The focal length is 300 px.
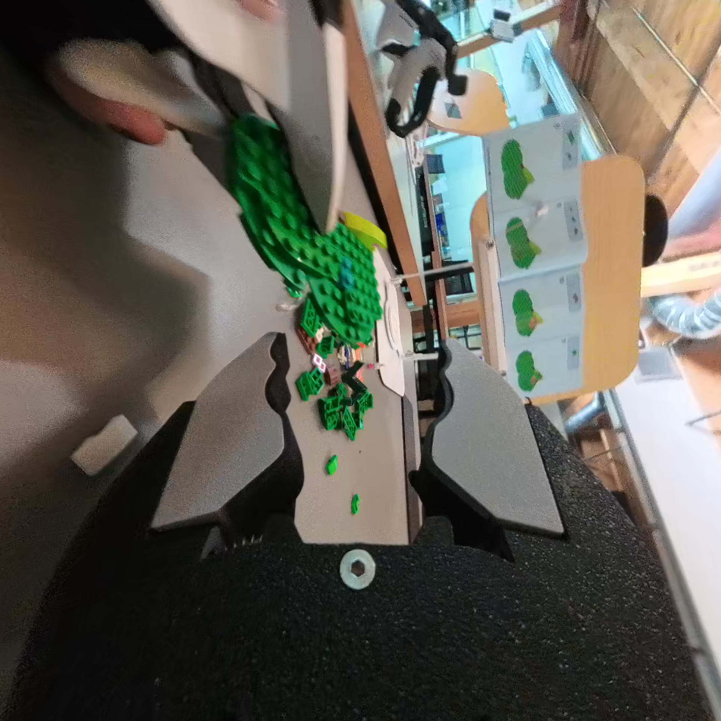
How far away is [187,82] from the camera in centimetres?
9.3

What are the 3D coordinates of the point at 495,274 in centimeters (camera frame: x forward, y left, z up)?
(41.9, -18.7, 11.9)

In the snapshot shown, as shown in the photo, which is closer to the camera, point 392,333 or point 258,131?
point 258,131

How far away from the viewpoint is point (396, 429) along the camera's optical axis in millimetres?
493

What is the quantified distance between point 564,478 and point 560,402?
13.962ft

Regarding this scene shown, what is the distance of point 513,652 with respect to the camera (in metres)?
0.041

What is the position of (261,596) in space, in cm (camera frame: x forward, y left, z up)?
(4.6, 1.5, -3.6)

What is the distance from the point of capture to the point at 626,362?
479 mm

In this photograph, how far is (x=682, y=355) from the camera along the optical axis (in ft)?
10.755

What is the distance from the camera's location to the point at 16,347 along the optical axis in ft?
0.258

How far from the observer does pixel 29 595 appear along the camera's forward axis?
0.075 metres

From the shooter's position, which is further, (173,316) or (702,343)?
(702,343)

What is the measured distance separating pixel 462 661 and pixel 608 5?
711.6 cm

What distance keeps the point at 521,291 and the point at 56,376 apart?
1.610ft

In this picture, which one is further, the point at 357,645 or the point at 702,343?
the point at 702,343

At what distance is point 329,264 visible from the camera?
0.119 m

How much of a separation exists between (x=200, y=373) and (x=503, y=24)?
4.809 meters

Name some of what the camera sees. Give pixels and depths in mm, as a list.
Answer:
- open instruction booklet [542,253]: 424 mm
